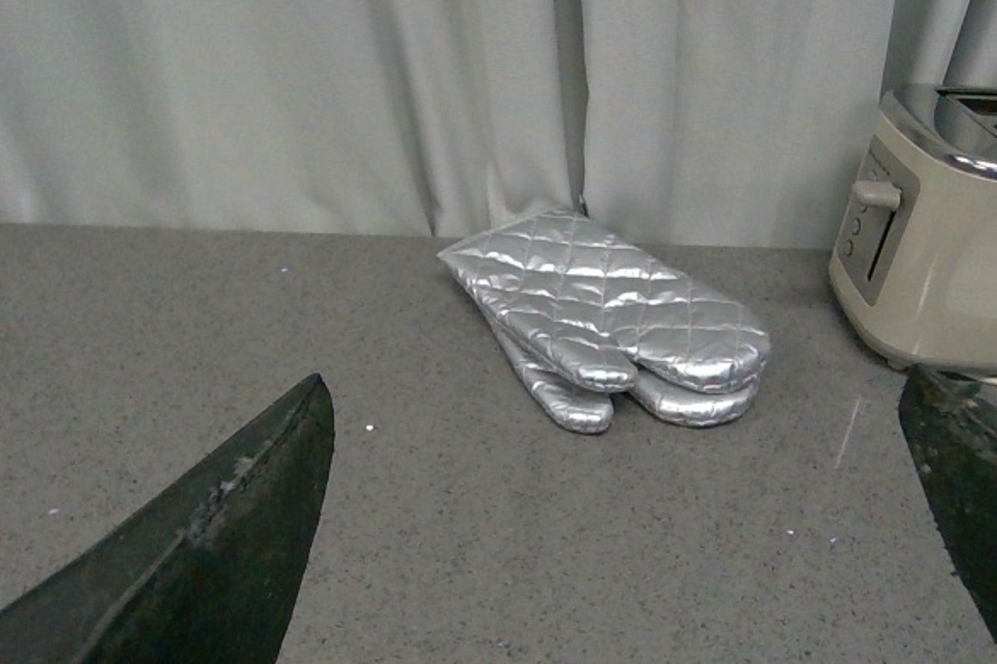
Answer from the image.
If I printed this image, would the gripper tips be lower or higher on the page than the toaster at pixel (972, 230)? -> lower
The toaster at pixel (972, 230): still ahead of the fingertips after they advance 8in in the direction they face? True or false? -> true
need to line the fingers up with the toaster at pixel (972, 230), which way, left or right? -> right
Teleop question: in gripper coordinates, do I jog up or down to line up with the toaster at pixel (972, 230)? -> down
